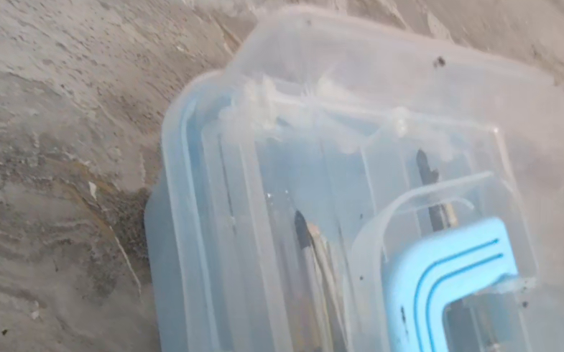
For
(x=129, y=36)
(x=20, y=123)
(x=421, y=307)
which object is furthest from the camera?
(x=129, y=36)

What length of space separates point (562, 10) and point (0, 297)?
0.575 m

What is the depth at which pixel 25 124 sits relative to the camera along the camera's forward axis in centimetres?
22.1

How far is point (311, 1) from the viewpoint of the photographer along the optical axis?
1.104 ft

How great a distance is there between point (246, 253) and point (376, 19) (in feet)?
0.869

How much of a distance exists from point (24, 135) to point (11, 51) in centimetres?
3.7

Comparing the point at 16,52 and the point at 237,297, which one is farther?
the point at 16,52

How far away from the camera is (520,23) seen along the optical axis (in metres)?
0.468

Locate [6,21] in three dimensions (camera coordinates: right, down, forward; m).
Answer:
(-0.117, -0.060, 0.236)

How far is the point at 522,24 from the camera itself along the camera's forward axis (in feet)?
1.539

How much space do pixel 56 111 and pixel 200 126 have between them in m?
0.098

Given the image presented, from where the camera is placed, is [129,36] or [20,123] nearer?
[20,123]

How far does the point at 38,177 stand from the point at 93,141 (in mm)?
28

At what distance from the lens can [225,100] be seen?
0.155 meters

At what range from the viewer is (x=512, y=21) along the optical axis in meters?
0.464

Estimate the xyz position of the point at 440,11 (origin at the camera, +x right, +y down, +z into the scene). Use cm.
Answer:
(13.2, -12.3, 40.8)

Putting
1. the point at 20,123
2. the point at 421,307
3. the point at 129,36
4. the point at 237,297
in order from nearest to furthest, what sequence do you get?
the point at 421,307
the point at 237,297
the point at 20,123
the point at 129,36

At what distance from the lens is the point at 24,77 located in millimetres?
229

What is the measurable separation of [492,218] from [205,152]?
92 mm

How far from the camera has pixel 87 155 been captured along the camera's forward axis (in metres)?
0.227

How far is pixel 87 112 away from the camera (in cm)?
23.5

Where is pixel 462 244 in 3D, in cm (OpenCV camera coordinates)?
(5.1, 1.8, 13.1)
